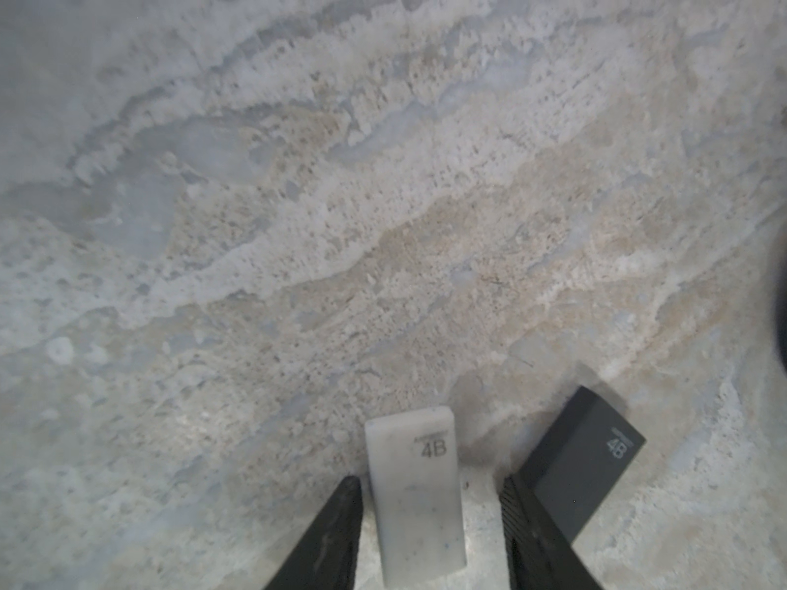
[request] Quick check: is the hand left or right of the black eraser seen at x=584, y=453 in the frame?
[reply] Left.
[request] Is the white rectangular rubber eraser aligned with the gripper's pointing axis to within 30 mm?
[reply] Yes.
